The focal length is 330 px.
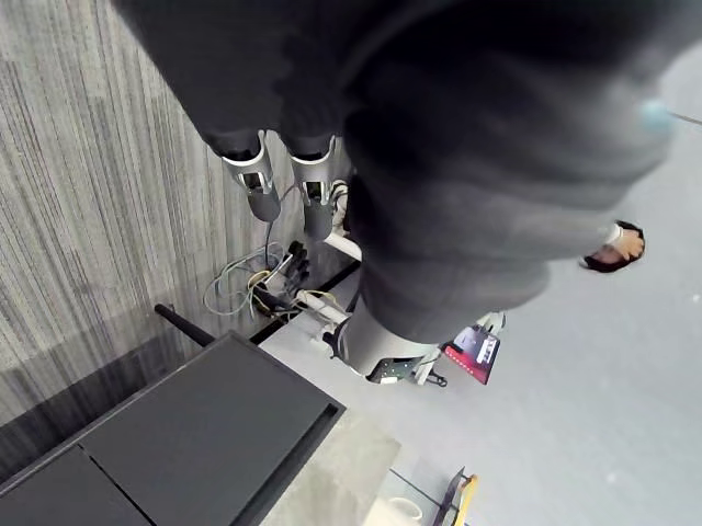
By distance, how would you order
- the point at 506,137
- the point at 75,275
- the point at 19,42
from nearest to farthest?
the point at 506,137 < the point at 19,42 < the point at 75,275

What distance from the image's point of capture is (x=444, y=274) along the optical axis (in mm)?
64

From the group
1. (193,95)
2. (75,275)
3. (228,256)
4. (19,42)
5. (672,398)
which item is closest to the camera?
(193,95)

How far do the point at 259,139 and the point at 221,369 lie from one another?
2.486 ft

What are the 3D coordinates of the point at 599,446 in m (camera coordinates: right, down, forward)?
(0.907, 0.652, 1.269)

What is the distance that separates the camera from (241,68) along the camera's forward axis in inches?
2.50

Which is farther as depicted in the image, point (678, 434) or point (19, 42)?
point (678, 434)

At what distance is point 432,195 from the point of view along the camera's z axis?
52 millimetres

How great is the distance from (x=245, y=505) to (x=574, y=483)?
1142 mm

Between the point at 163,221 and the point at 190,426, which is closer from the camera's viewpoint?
the point at 190,426

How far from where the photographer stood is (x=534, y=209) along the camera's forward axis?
0.05m

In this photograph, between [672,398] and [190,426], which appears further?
[672,398]

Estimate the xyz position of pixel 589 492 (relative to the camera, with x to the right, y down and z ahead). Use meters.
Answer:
(0.773, 0.737, 1.126)

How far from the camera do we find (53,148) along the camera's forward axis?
0.59 metres

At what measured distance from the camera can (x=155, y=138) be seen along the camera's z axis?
745 millimetres

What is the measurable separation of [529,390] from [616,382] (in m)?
0.45

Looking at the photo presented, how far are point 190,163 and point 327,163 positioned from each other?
85.9 centimetres

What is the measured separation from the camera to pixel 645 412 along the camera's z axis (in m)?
1.42

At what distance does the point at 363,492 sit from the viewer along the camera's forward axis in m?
0.62

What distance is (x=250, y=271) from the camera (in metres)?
1.24

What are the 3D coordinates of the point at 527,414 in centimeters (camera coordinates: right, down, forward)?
(67.1, 56.6, 135.4)

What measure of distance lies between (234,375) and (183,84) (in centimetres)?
78.6

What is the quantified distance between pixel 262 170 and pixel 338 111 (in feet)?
0.28
